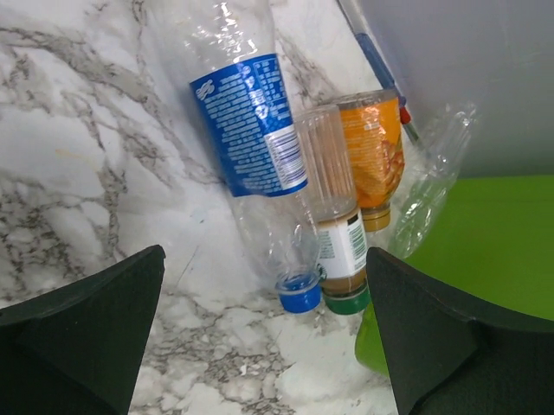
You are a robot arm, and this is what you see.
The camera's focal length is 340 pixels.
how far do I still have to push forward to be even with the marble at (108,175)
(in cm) Still 5.7cm.
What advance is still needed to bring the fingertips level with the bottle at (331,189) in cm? 8.8cm more.
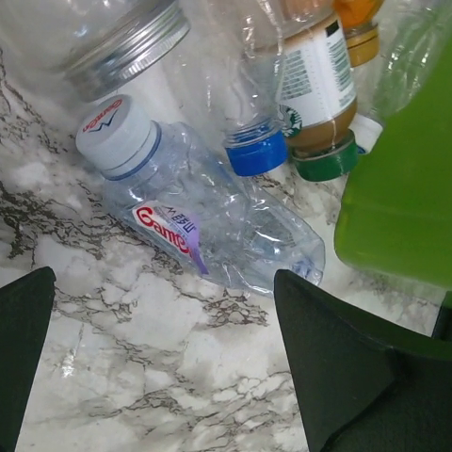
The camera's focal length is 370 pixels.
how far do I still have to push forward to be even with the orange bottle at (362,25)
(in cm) Still 15.8cm.
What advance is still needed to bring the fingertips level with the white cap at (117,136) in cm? 3.9cm more.
